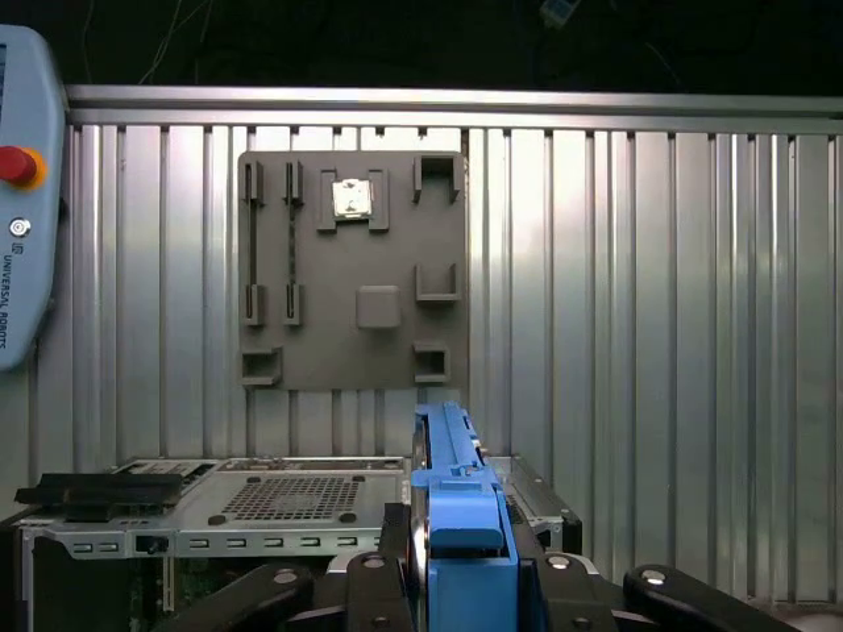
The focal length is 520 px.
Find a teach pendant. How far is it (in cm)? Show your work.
Position in the image: (28, 198)
Endpoints: (32, 30), (32, 349)
Apparent size = 349 - 30 = 319 px
True size ≈ 27.5 cm
Distance = focal length · true size / apparent size = 520 · 27.5 / 319 = 44.8 cm
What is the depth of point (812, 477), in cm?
50.4
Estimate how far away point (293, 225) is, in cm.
46.9
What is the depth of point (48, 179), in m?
0.44
